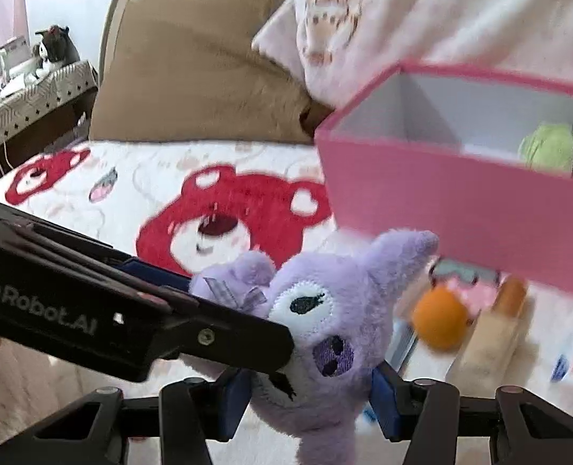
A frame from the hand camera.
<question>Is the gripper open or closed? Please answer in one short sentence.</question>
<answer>The gripper is open.</answer>
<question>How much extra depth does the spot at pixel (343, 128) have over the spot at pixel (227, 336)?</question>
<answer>Something like 252 mm.</answer>
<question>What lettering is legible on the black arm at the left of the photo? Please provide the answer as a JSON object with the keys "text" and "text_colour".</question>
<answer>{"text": "Robot.AI", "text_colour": "white"}</answer>
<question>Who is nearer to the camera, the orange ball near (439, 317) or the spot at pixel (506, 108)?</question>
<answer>The orange ball near (439, 317) is the nearer one.</answer>
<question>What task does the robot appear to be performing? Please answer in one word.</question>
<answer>Grasping</answer>
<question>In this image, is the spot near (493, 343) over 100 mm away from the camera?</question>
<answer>yes</answer>
